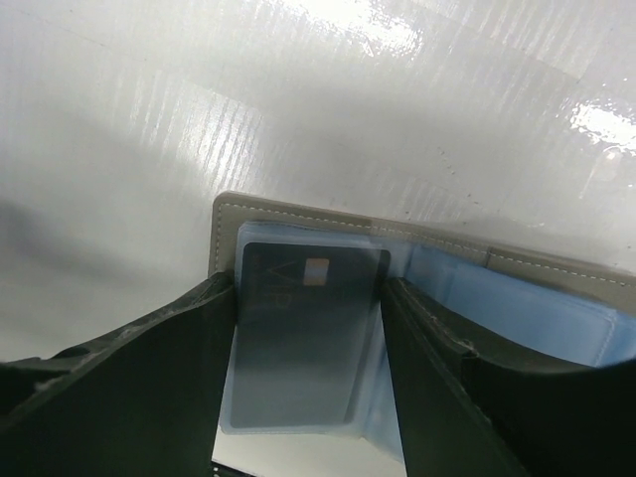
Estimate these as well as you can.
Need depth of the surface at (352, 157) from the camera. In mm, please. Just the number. 136
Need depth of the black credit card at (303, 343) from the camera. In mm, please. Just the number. 154
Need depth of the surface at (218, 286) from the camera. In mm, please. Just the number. 125
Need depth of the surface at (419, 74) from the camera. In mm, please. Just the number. 125
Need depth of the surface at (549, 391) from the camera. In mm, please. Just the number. 45
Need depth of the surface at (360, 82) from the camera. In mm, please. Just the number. 127
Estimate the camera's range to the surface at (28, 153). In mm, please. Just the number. 144
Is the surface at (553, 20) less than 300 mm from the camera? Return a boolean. True
